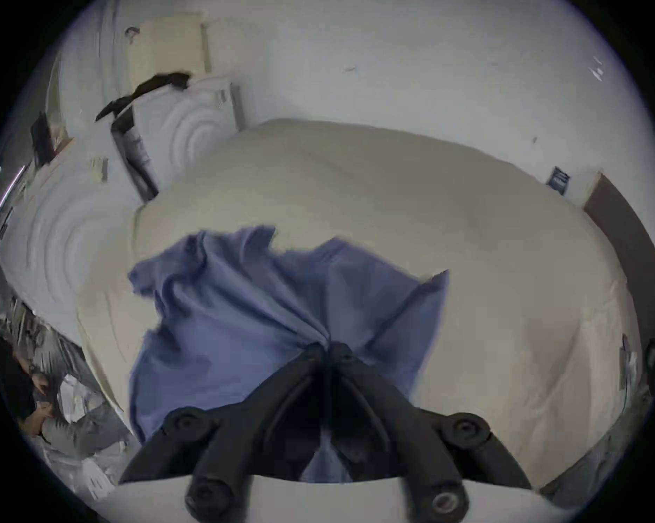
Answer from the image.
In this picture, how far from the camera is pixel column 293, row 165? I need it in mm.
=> 436 millimetres.
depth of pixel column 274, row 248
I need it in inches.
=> 10.5 inches.
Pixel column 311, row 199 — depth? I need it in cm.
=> 34.0 centimetres.
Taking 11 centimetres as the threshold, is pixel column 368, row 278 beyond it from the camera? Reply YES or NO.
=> YES.
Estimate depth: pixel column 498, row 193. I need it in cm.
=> 38.6 centimetres.
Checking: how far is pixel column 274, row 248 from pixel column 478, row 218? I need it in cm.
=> 37.8 centimetres.
